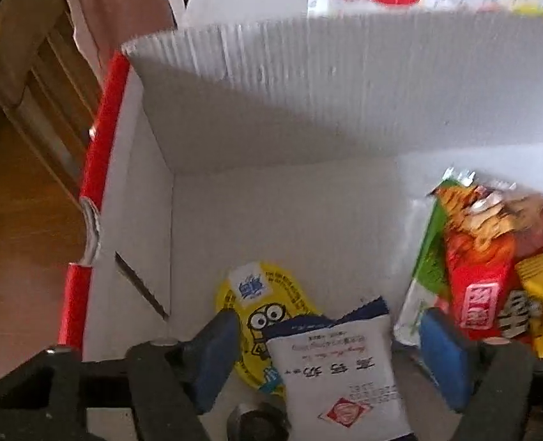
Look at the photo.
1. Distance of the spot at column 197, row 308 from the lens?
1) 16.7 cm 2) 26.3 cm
2
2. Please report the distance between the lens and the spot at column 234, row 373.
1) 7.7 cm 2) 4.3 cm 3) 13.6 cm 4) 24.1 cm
4
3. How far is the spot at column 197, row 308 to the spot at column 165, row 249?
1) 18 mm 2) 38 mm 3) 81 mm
2
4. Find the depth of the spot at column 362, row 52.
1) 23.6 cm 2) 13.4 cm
1
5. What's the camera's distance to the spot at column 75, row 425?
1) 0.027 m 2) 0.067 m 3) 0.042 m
2
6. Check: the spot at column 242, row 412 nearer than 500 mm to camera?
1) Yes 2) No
1
